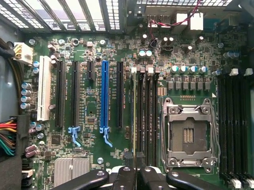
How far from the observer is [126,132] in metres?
0.22

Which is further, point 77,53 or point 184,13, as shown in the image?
point 77,53

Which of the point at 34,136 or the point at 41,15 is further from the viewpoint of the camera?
the point at 34,136

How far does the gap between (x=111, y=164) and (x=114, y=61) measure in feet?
0.47

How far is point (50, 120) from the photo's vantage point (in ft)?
0.71

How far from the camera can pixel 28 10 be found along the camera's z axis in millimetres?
172

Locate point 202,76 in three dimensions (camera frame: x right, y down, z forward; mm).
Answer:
(108, -29, 223)

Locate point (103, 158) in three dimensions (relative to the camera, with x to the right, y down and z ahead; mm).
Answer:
(-32, 85, 214)

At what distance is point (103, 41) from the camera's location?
22.2 centimetres

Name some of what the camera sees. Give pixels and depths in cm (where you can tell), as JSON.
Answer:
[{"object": "green motherboard", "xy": [119, 51], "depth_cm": 22.3}, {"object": "ram", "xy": [135, 118]}, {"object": "empty silver processor socket", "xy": [190, 133], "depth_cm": 21.6}]

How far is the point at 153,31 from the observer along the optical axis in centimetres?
22.0

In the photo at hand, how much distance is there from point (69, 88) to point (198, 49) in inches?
7.62

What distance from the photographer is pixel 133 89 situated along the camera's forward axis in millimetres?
216

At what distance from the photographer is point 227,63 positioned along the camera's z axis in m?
0.23

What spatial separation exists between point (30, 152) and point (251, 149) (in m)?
0.30

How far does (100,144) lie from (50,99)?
0.09 m

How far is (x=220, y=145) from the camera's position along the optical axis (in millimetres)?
216

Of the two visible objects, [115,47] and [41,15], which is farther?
[115,47]
